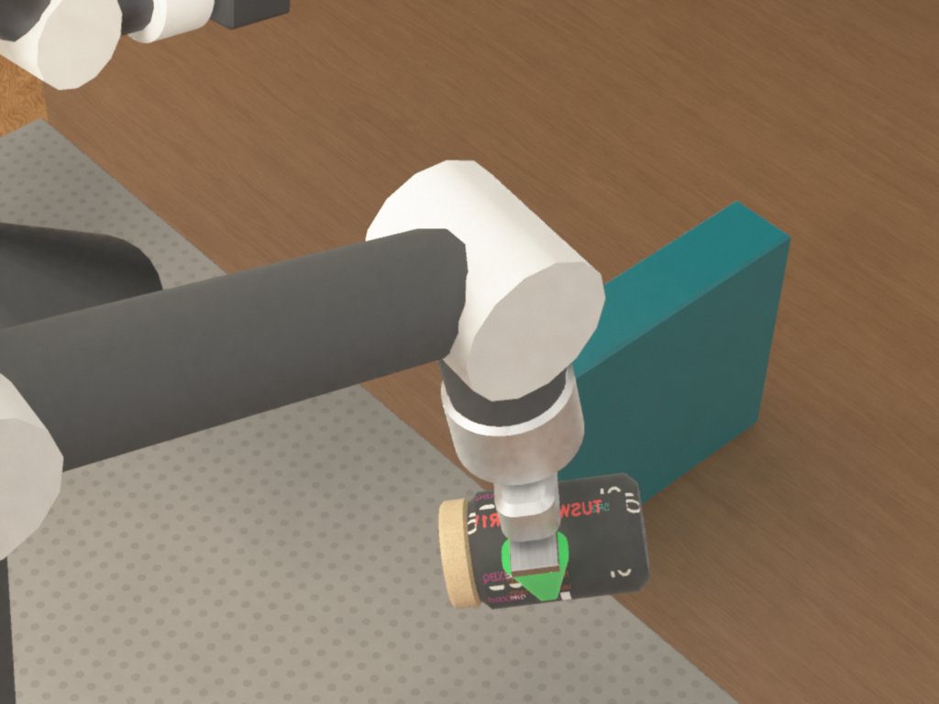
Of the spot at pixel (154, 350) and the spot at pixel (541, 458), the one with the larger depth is the spot at pixel (541, 458).
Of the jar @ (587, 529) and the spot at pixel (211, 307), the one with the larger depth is the jar @ (587, 529).
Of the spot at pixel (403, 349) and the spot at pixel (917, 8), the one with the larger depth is the spot at pixel (917, 8).
